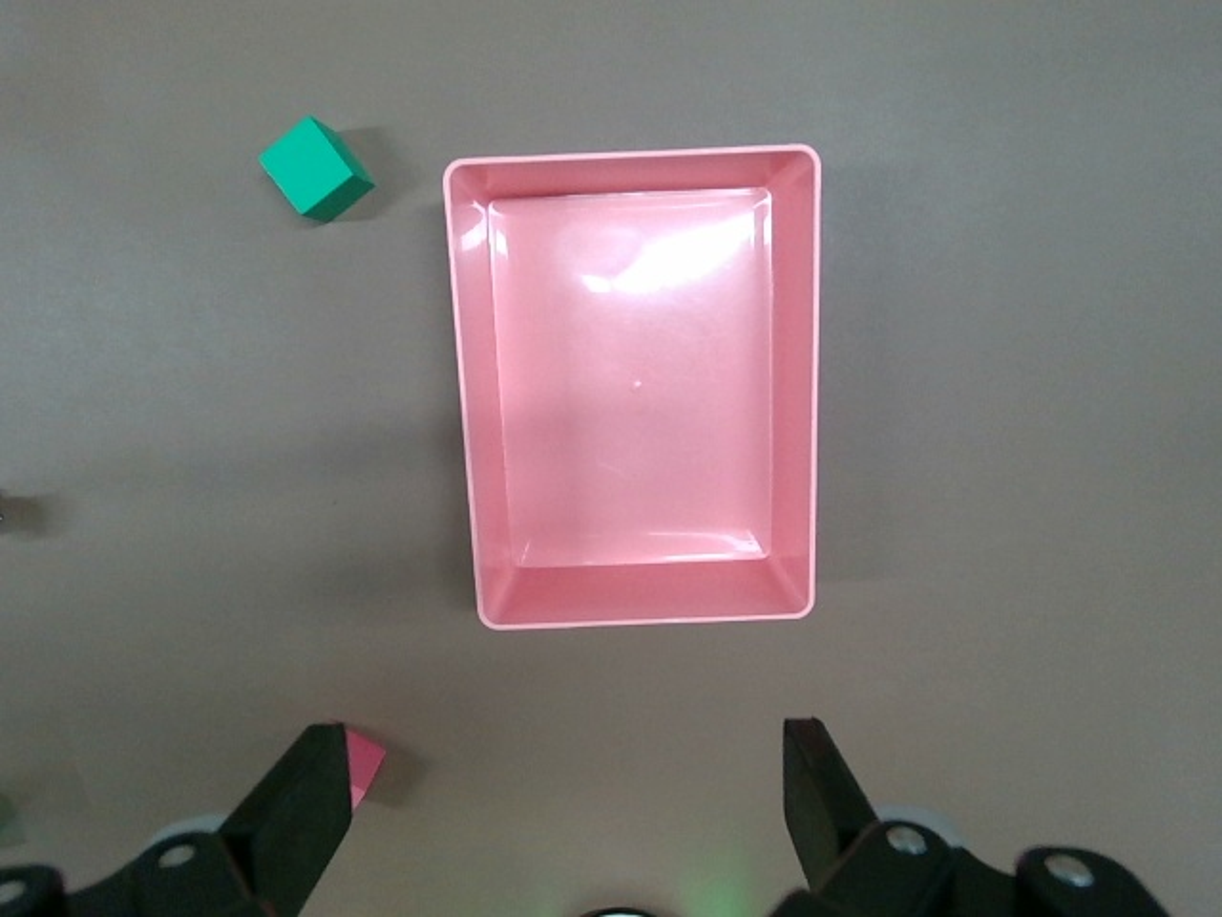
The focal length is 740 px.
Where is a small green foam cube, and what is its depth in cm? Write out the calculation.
Location: (312, 163)
Edges: (284, 196), (346, 147)
Size in the image = sqrt((346 - 284)**2 + (196 - 147)**2) = 79 px
Physical size ~ 5.5 cm
Depth = focal length * physical size / size in the image = 740 * 5.5 / 79 = 51.5 cm
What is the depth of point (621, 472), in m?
0.608
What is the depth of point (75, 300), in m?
0.586
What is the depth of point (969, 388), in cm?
58.8
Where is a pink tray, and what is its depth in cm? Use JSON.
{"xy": [638, 287], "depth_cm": 57.6}
